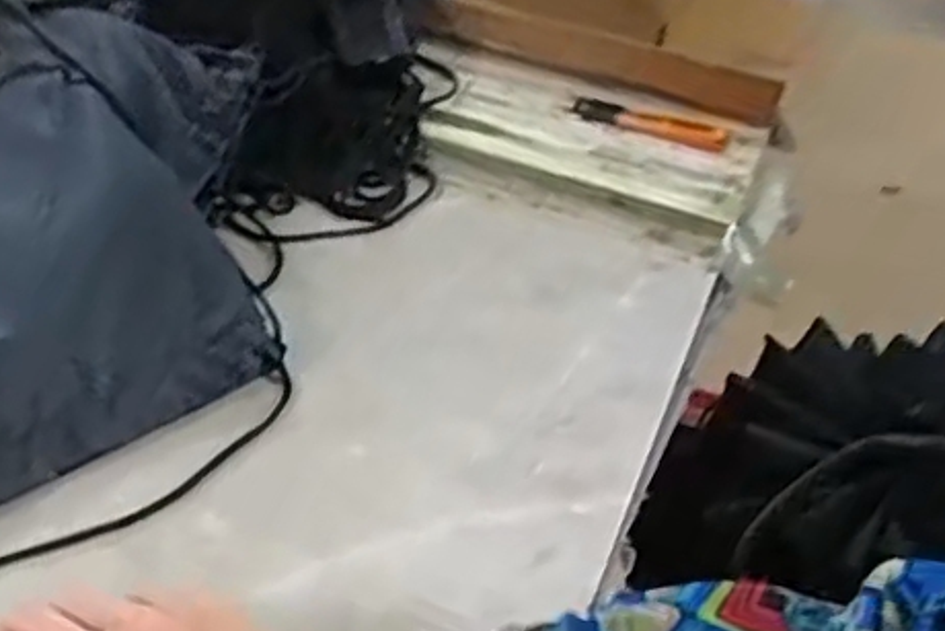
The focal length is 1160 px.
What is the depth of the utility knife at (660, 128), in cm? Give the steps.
Opposite edges: (572, 104), (729, 142)
Actual size across the line of sight ≈ 10.5 cm
Size in the image = √((729 - 572)² + (142 - 104)²) = 162 px
Distance = focal length · actual size / size in the image = 1160 · 10.5 / 162 = 75.2 cm
